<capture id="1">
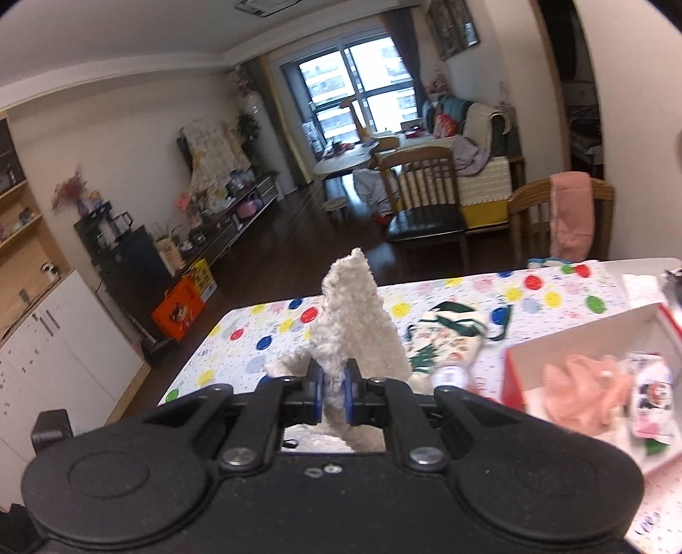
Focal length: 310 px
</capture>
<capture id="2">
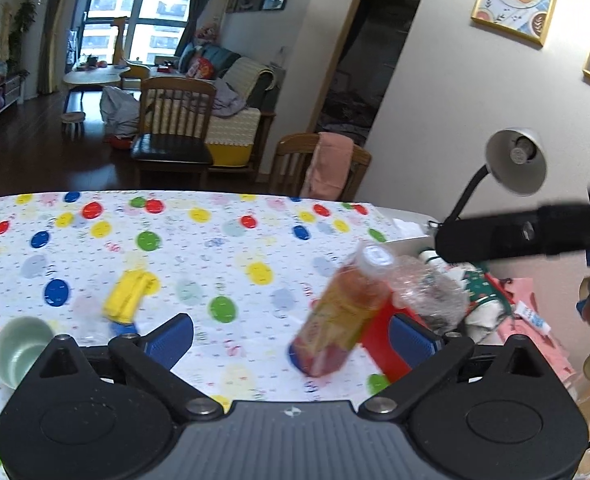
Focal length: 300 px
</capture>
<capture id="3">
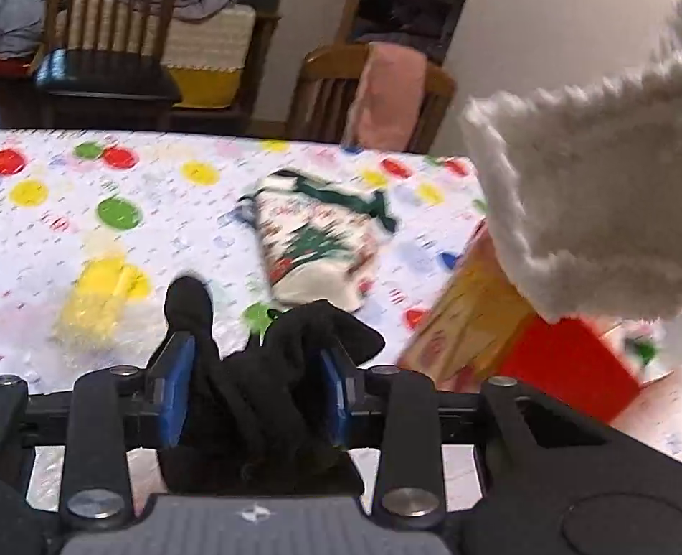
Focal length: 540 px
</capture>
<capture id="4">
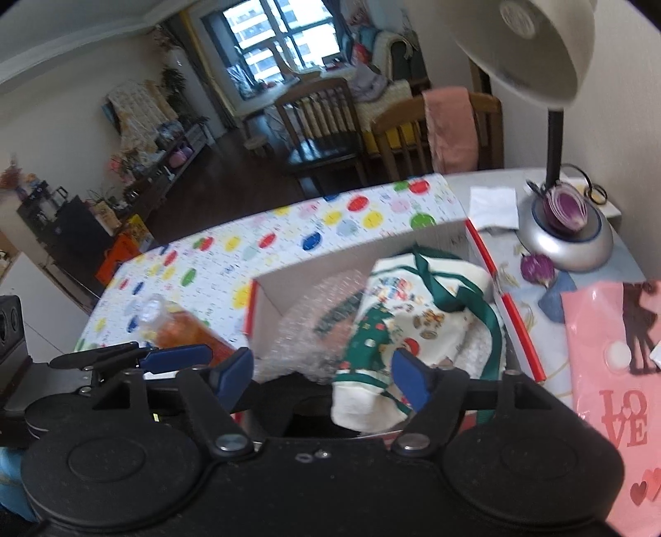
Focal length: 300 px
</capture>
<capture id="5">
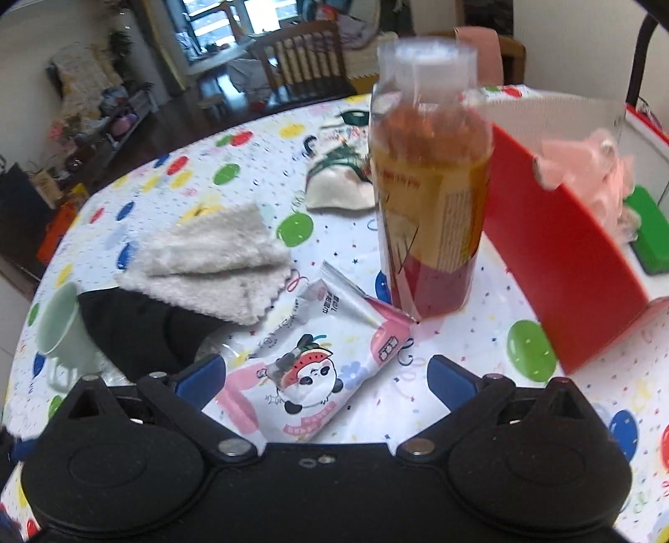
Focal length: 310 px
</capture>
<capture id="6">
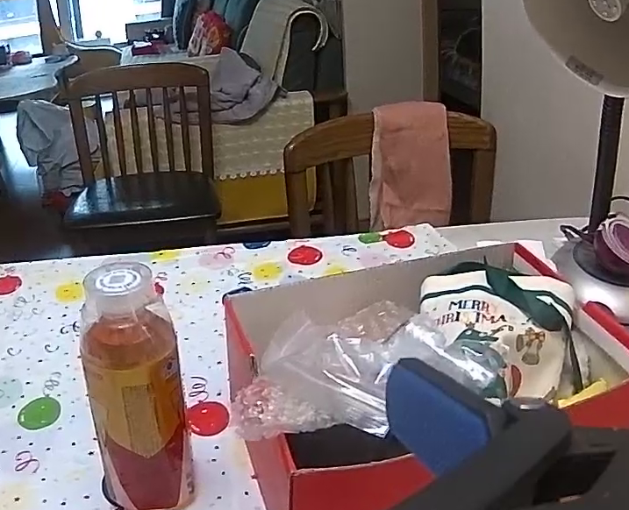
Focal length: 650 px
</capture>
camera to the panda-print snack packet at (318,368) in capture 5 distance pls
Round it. 0.2 m
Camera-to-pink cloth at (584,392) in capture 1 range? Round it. 0.3 m
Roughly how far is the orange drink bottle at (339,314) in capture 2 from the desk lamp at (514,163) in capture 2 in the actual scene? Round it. 0.5 m
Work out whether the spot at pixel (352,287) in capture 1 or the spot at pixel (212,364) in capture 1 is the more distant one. the spot at pixel (212,364) in capture 1
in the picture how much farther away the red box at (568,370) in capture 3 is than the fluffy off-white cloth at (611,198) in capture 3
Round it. 0.2 m
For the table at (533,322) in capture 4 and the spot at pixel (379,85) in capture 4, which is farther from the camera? the spot at pixel (379,85) in capture 4
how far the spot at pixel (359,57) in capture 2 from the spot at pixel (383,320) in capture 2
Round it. 4.2 m
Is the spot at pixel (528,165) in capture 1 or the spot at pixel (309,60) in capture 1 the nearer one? the spot at pixel (528,165) in capture 1
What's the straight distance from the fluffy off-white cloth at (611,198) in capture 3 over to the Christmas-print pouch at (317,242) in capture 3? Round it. 0.3 m
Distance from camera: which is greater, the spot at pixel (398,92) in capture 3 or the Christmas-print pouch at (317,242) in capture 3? the spot at pixel (398,92) in capture 3
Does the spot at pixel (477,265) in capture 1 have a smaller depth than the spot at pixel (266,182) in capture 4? yes
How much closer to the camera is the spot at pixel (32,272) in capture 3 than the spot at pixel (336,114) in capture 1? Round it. 4.0 m
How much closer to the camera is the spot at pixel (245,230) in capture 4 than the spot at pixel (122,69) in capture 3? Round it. 0.8 m
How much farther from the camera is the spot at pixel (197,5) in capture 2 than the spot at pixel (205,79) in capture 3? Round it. 1.4 m
